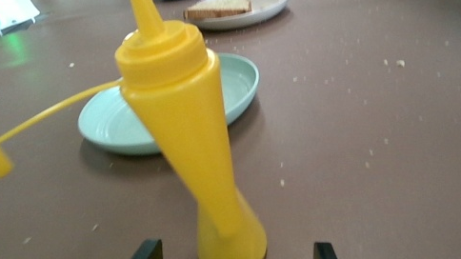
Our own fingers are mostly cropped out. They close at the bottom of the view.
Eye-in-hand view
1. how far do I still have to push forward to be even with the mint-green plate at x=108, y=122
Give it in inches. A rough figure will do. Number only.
10
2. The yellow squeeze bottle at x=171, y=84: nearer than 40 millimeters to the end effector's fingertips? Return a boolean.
False
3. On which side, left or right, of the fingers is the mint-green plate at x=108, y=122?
left
